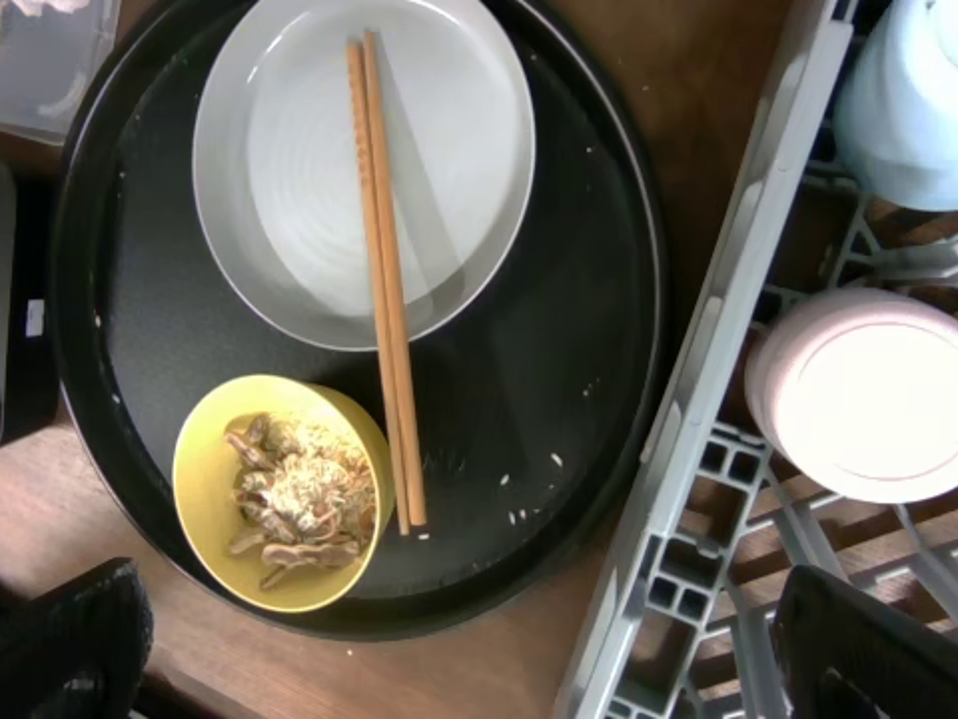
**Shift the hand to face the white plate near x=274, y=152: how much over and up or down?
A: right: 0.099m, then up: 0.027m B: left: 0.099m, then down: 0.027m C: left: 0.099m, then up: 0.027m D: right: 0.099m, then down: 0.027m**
C

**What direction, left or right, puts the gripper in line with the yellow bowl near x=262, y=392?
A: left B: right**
A

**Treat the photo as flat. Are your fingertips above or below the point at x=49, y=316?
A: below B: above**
A

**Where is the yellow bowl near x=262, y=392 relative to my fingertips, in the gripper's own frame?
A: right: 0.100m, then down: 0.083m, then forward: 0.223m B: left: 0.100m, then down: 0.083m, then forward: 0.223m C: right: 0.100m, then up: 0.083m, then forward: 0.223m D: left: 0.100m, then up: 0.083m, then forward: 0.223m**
B

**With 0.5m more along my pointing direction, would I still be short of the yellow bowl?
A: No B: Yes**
A

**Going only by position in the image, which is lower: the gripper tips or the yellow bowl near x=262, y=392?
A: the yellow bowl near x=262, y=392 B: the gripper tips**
B

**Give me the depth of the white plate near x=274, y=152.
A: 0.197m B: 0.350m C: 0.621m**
B

